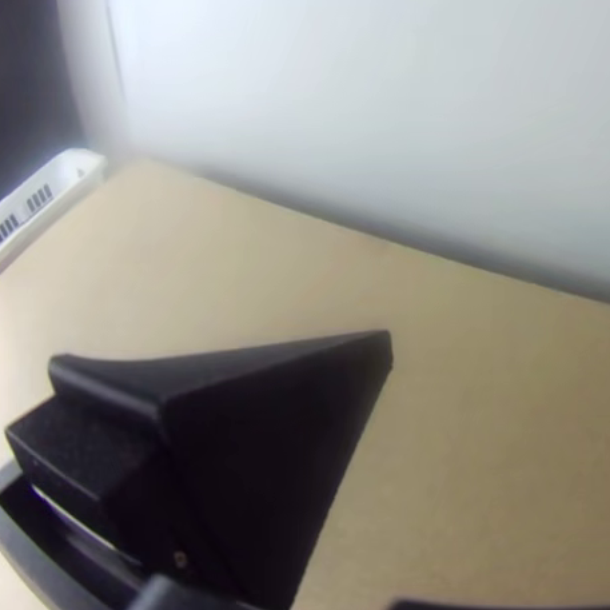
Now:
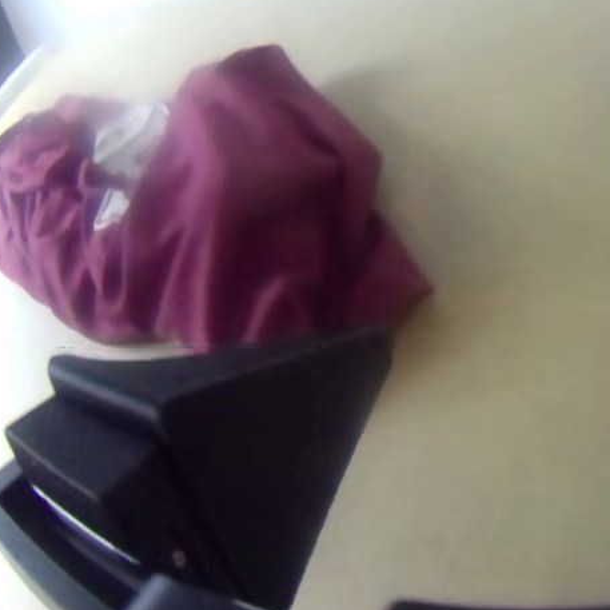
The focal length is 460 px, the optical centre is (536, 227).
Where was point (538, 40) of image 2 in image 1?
[609, 431]
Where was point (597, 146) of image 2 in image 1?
out of view
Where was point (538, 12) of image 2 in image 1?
out of view
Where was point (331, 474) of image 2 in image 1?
on the gripper
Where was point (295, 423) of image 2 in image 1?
on the gripper
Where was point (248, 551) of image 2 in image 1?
on the gripper
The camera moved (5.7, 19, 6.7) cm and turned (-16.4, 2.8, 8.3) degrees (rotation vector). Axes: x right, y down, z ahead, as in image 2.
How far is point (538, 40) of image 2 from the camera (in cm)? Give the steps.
In image 1: (609, 431)
Lens distortion: too large to triangulate
Depth by eye: about 31.6 cm
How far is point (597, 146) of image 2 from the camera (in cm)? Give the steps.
In image 1: out of view, so can't triangulate
Depth by eye: about 25.0 cm
